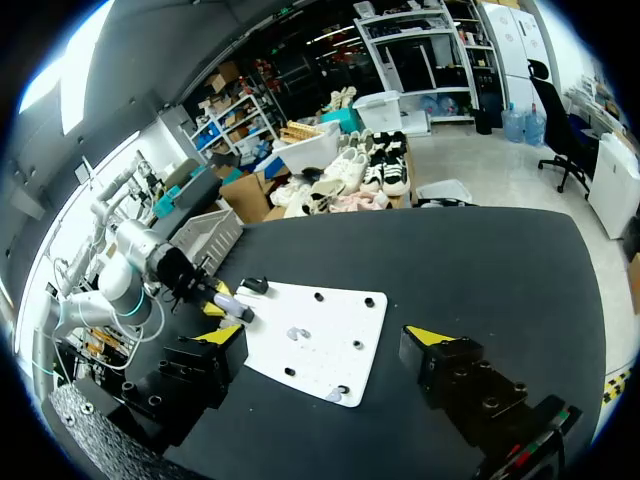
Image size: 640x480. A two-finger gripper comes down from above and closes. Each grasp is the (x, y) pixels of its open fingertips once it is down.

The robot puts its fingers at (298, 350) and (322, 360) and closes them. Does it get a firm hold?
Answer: No

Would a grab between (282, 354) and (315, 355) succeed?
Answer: No

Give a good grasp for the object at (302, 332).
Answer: [[292, 353], [310, 319]]

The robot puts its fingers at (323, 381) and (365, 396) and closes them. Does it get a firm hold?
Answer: Yes

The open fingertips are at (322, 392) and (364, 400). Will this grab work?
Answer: No

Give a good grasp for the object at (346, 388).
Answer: [[329, 384], [358, 392]]

